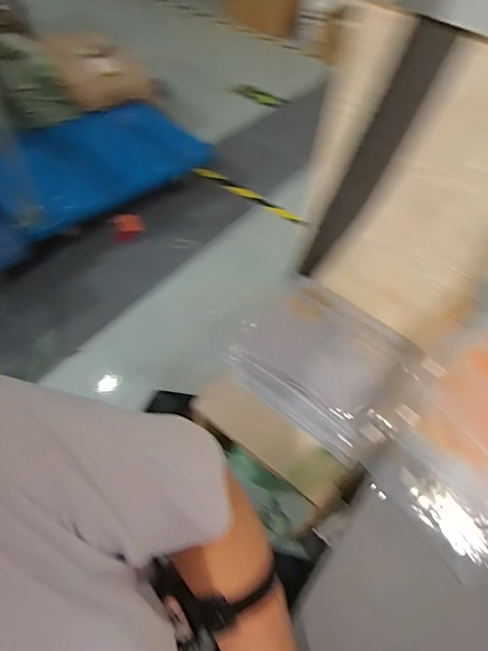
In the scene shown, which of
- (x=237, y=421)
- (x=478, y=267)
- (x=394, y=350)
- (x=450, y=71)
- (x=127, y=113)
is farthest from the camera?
(x=127, y=113)

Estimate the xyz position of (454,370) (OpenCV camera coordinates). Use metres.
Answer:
(0.301, 0.064, 0.635)

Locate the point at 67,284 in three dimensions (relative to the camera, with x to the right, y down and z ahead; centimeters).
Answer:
(-63.8, -14.8, 160.5)

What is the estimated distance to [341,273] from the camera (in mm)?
909

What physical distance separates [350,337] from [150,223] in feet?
3.914

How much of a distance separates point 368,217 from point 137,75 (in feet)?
5.088

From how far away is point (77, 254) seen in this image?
1.647 m

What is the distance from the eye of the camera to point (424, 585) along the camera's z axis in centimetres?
49.7

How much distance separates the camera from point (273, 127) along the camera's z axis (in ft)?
7.191

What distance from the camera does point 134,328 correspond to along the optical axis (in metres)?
1.450

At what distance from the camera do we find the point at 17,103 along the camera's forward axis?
1758 mm

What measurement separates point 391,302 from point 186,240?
3.536 ft

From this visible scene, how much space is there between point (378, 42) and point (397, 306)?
1.481 ft

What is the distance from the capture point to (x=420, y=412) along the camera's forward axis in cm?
60.1

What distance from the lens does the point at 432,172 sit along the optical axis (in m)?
0.677

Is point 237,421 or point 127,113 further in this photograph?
point 127,113

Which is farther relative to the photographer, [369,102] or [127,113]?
[127,113]

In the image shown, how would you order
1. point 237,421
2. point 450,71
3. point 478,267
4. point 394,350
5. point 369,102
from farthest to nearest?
point 237,421 → point 394,350 → point 478,267 → point 369,102 → point 450,71

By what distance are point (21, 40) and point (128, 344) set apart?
1417mm

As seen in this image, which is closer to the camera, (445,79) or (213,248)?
(445,79)

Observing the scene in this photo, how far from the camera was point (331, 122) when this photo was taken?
0.749 metres

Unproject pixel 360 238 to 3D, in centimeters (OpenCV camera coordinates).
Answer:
(22.0, -16.3, 83.5)

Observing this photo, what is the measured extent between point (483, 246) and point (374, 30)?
0.362 metres
